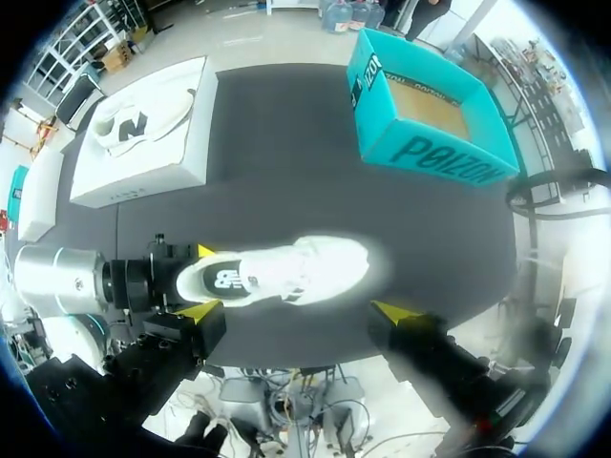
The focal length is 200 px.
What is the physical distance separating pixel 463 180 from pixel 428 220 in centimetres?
17.6

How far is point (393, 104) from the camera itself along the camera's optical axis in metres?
0.219

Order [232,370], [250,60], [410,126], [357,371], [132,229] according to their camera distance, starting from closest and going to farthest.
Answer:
1. [410,126]
2. [132,229]
3. [250,60]
4. [232,370]
5. [357,371]

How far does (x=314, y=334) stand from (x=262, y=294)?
0.159 meters

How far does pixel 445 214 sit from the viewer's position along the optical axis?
0.378 m

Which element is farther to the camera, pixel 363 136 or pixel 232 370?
pixel 232 370

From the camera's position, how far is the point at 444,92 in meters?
0.373

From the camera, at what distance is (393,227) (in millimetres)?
368

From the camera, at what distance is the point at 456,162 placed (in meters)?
0.299

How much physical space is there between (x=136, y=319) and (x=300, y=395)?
3.270 ft

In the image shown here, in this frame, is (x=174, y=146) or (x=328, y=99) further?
(x=328, y=99)

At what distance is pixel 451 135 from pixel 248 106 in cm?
40.0

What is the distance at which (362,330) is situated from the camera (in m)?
0.348

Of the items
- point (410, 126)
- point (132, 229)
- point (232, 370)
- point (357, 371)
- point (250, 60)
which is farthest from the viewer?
point (357, 371)

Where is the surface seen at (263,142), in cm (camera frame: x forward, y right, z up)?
(36.7, -7.2, 17.2)

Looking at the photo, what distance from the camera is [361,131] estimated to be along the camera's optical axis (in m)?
0.353

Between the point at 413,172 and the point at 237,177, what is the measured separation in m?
0.371

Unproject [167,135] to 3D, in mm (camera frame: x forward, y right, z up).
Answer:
(354, -304, 219)

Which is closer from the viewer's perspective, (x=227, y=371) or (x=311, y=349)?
(x=311, y=349)

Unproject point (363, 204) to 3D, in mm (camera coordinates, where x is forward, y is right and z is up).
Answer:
(367, 121, 48)

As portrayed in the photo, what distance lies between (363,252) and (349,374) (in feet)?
3.649

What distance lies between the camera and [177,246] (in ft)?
0.895

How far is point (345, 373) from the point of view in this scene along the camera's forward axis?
97.7cm
